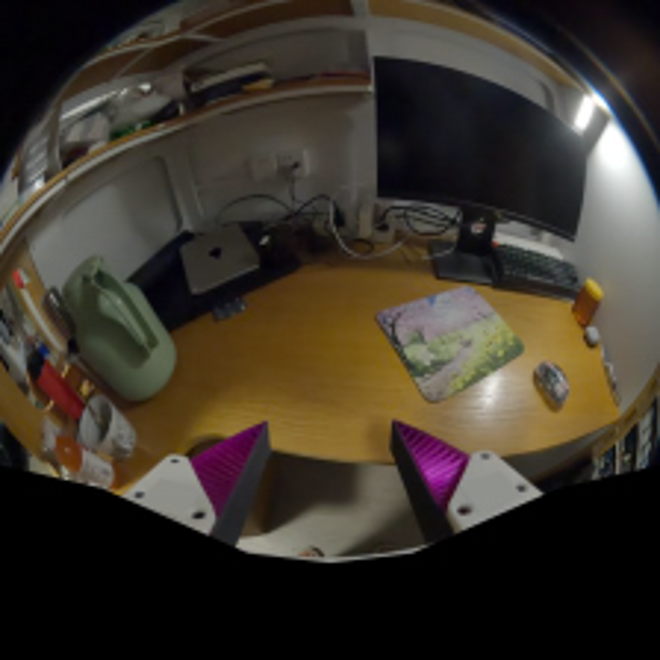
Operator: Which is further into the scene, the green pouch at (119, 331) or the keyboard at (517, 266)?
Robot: The keyboard
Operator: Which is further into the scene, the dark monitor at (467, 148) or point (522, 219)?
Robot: Point (522, 219)
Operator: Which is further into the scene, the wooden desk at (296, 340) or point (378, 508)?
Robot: Point (378, 508)
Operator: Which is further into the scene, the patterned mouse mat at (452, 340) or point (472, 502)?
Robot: The patterned mouse mat at (452, 340)
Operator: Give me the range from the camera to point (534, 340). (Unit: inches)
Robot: 17.0 inches
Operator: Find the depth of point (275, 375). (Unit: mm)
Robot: 424 millimeters
